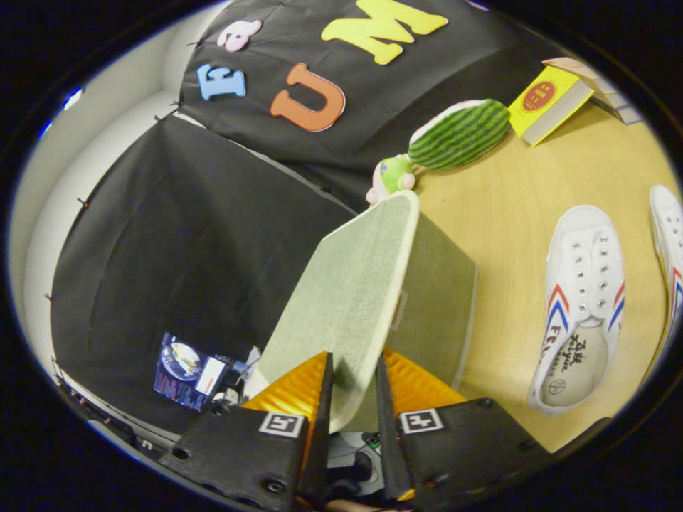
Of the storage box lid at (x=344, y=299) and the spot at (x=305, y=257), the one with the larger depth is the spot at (x=305, y=257).
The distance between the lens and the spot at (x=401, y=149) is 76.5 centimeters.
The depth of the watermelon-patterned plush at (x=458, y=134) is 38.4 centimeters.
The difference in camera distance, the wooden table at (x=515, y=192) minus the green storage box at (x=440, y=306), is 8.5 centimeters.
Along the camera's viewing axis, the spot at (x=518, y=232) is 26.1 centimeters out.
